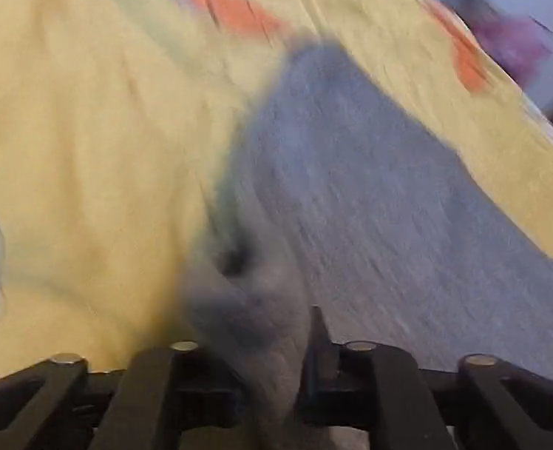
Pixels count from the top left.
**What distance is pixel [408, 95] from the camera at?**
Maybe 41cm.

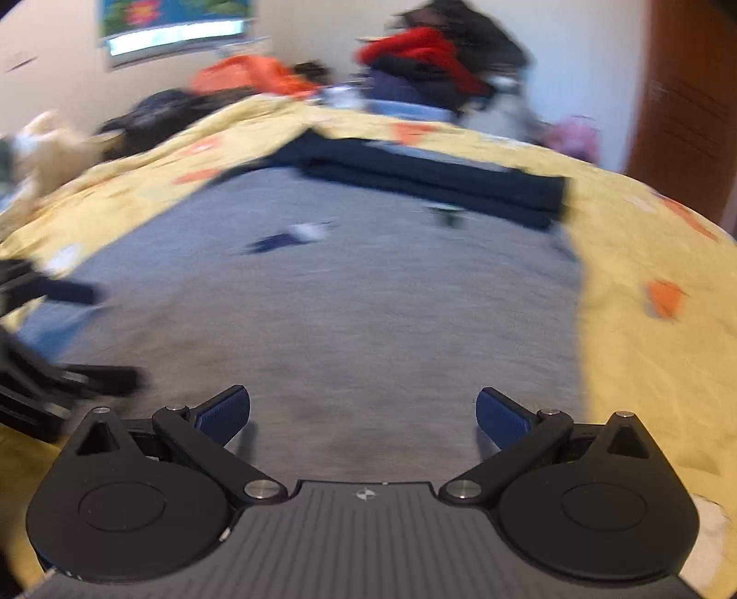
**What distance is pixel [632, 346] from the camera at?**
Maybe 19cm.

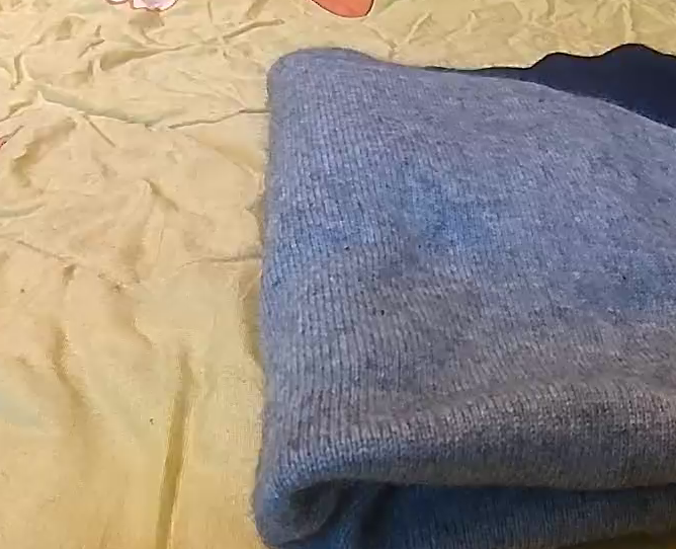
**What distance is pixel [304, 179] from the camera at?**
Maybe 20cm.

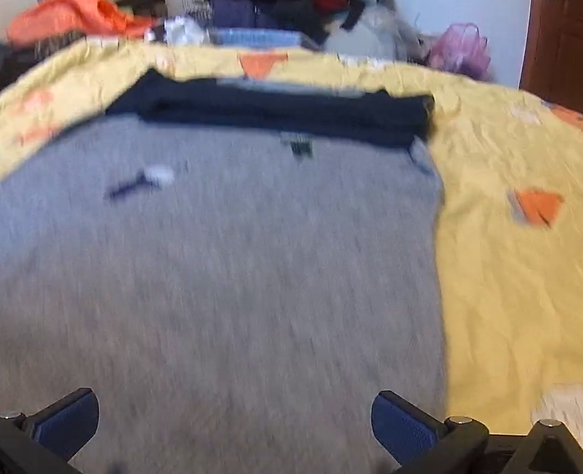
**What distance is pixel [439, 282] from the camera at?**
Maybe 24cm.

